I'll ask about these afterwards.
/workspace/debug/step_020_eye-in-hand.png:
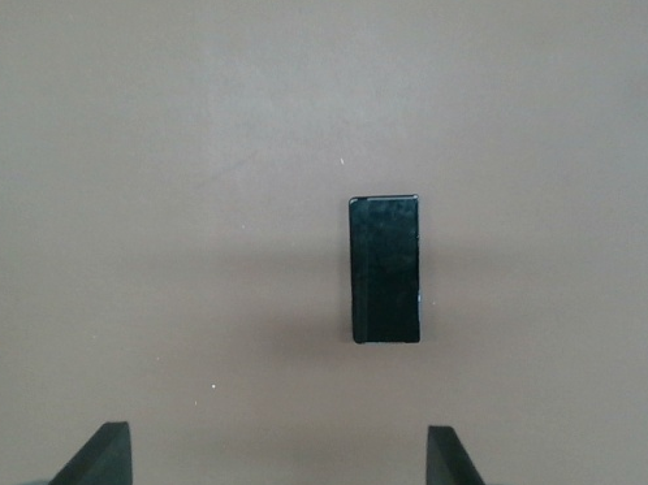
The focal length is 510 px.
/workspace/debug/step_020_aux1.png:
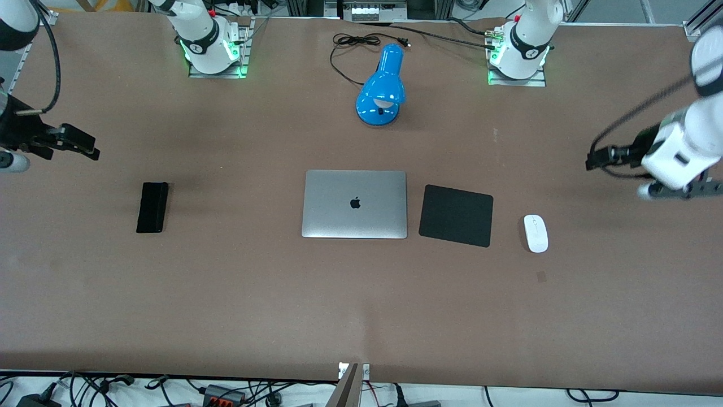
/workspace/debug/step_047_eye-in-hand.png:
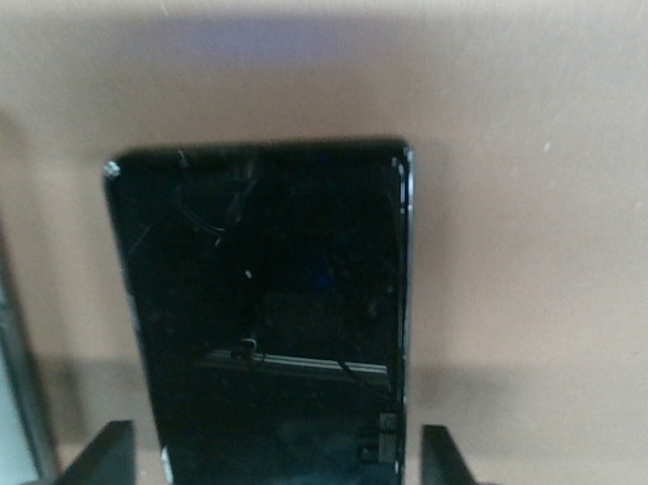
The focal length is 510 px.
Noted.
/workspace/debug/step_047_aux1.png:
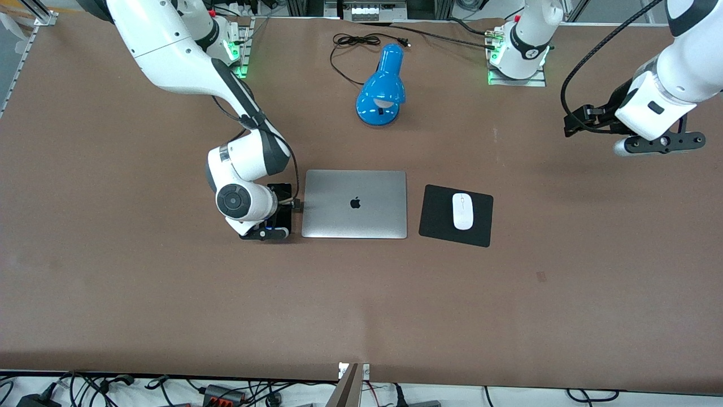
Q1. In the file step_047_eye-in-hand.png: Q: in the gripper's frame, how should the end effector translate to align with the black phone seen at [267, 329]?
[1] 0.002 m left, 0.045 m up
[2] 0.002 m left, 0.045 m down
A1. 1

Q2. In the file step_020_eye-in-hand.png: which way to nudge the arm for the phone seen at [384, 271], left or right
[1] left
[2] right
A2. 2

